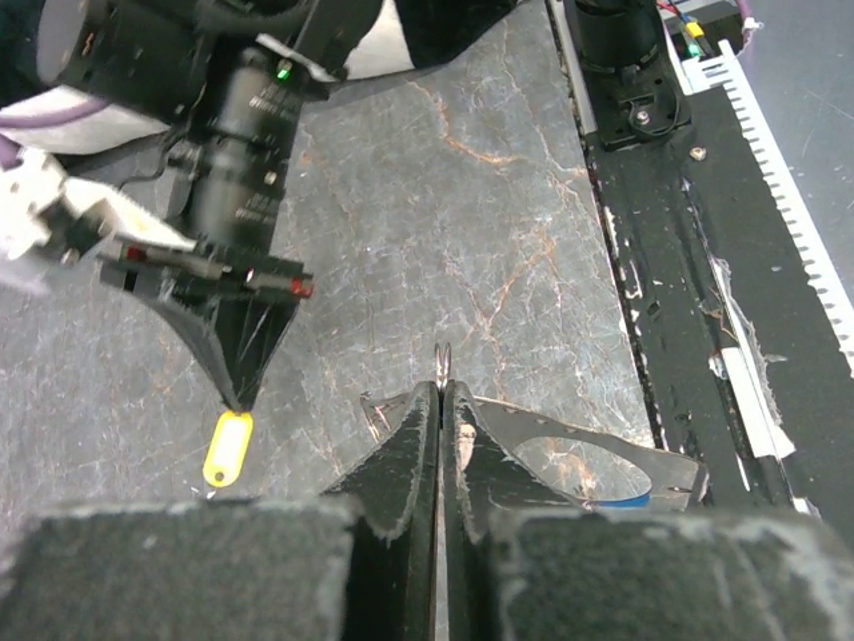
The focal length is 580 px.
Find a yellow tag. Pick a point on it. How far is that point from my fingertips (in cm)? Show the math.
Where the fingertips would meet: at (442, 394), depth ≈ 14.9 cm
Yellow tag: at (234, 423), depth ≈ 36.2 cm
Ahead = object depth − fingertip depth = 36.2 − 14.9 = 21.3 cm
Right of the fingertips ≈ -13.4 cm
Down from the fingertips ≈ 4.5 cm
Straight-line distance = √(ahead² + right² + down²) = √(21.3² + (-13.4)² + 4.5²) = 25.6 cm
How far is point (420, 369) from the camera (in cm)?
43.2
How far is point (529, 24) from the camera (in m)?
0.561
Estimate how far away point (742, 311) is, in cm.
37.0
